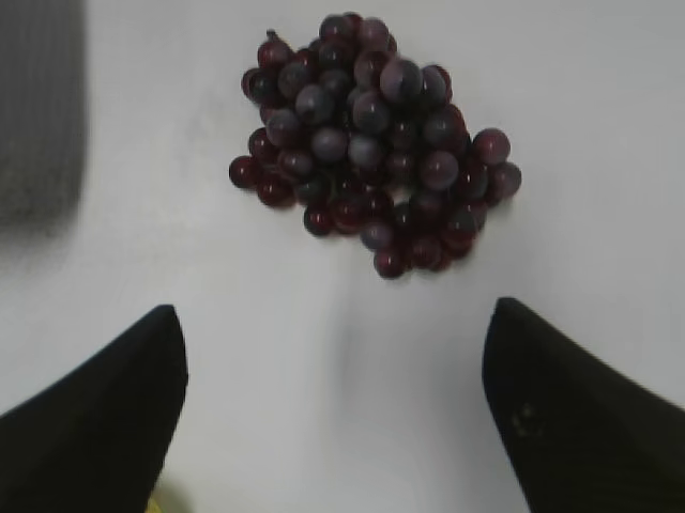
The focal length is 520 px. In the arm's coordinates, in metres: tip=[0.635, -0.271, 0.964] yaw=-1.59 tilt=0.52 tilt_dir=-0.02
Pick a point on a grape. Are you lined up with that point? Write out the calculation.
Grape: at (369, 139)
Where the gripper would land: (334, 312)
Gap right in the picture ≈ 0.016 m
Gap up in the picture ≈ 0.080 m
Picture right, in the arm's axes = (cos(yaw), sin(yaw)) = (cos(-1.59), sin(-1.59)) = (-0.019, -1.000)
Picture up, in the arm's axes = (-sin(yaw), cos(yaw)) = (1.000, -0.019)
Move = gap right * picture right + gap up * picture up = 0.016 * (-0.019, -1.000) + 0.080 * (1.000, -0.019) = (0.080, -0.018) m
New position = tip + move = (0.635, -0.271) + (0.080, -0.018) = (0.715, -0.289) m
Length of the move = sqrt(0.080^2 + (-0.018)^2) = 0.082 m
Lined up (within 0.02 m)? 0.082 >= 0.02, so no
